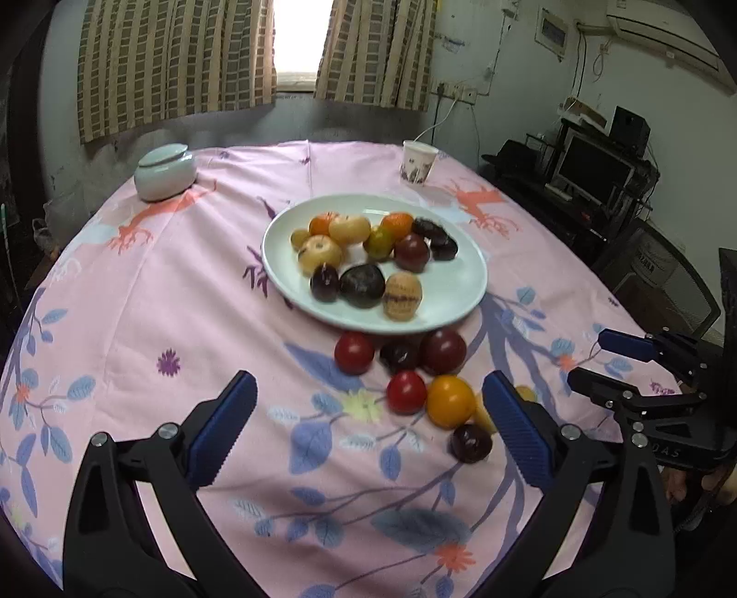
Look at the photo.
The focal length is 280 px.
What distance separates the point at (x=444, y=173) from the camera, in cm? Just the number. 60.9
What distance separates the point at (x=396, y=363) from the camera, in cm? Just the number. 21.7
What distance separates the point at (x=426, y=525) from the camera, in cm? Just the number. 13.6
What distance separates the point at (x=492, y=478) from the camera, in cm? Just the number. 16.4
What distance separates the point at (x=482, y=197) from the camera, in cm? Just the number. 52.6
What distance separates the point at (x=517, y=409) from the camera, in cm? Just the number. 8.1
